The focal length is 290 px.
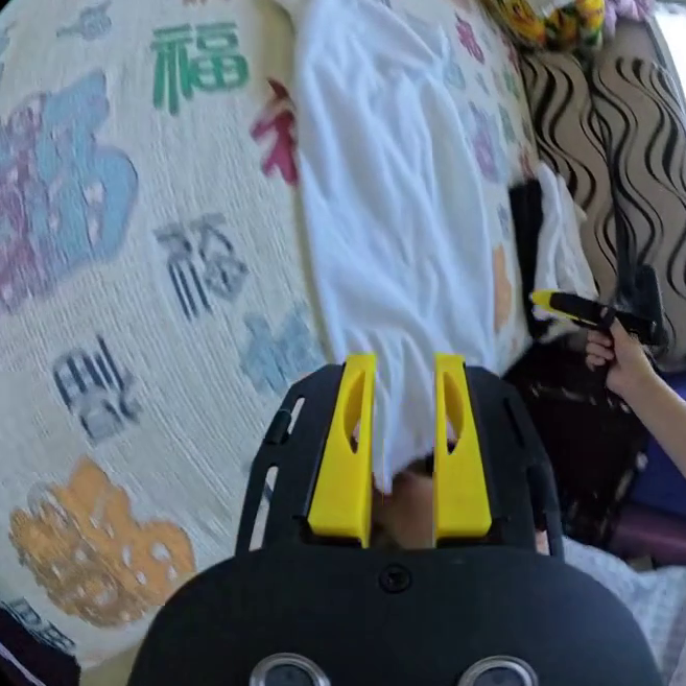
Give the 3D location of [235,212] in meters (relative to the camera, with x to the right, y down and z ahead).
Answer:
(-0.092, -0.105, 0.224)

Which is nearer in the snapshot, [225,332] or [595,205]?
[225,332]

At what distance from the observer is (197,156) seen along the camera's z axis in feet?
0.644

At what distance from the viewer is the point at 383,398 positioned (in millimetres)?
324

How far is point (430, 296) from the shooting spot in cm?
37.3

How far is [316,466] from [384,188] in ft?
1.030

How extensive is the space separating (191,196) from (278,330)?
133 millimetres

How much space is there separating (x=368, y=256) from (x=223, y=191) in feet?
0.513

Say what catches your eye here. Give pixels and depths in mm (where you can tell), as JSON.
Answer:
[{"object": "bed", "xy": [55, 183]}, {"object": "white shirt", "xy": [388, 183], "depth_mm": 308}]

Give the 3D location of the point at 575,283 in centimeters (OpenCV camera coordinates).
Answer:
(53.2, -14.5, 52.9)

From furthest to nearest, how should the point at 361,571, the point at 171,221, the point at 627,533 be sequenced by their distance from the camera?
the point at 627,533
the point at 171,221
the point at 361,571

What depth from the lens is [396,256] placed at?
328mm

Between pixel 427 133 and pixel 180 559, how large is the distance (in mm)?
573

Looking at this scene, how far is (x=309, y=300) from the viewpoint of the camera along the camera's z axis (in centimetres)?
27.3

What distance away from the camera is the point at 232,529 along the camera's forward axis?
247 millimetres

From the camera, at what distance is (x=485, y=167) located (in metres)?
0.436

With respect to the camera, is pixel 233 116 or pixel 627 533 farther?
pixel 627 533

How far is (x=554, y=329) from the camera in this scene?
2.148ft
